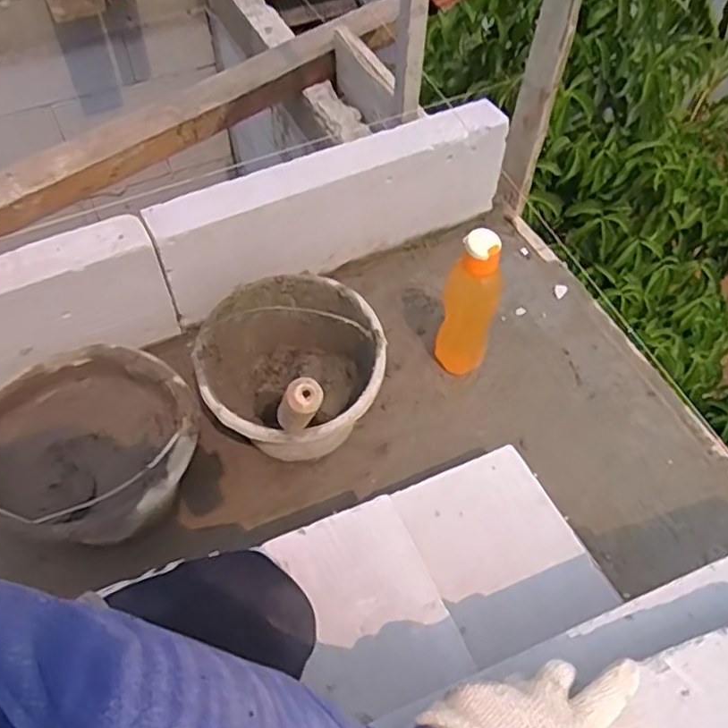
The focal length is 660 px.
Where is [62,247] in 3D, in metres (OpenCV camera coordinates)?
(-0.384, -0.148, 0.850)

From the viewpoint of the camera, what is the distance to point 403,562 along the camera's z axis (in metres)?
0.692

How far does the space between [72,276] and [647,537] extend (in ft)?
2.672

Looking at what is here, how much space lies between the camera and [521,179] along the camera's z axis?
1193 mm

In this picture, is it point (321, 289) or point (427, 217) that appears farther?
point (427, 217)

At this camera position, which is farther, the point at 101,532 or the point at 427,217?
the point at 427,217

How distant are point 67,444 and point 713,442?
87.4 cm

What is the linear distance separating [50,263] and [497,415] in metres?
0.645

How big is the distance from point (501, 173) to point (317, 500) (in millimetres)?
658

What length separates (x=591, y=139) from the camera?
2426 millimetres

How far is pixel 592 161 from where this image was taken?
7.905 ft

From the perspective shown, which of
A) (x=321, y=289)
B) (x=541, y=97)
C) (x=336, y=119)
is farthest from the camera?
(x=336, y=119)

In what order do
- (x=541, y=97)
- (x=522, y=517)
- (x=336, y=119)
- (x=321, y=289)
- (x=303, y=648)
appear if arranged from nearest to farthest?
1. (x=303, y=648)
2. (x=522, y=517)
3. (x=321, y=289)
4. (x=541, y=97)
5. (x=336, y=119)

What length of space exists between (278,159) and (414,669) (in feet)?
2.436

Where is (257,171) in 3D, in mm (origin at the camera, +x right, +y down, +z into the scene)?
(-163, -294, 1016)

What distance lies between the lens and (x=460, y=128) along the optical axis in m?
1.045

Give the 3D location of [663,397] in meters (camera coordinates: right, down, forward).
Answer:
(0.451, 0.051, 0.989)

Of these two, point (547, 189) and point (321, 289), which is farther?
point (547, 189)

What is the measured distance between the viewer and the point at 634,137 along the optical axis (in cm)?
245.6

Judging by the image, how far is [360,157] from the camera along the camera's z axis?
3.263 feet

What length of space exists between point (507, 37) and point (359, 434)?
1.976 metres

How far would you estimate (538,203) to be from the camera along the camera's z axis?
97.30 inches

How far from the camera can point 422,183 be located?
41.96 inches
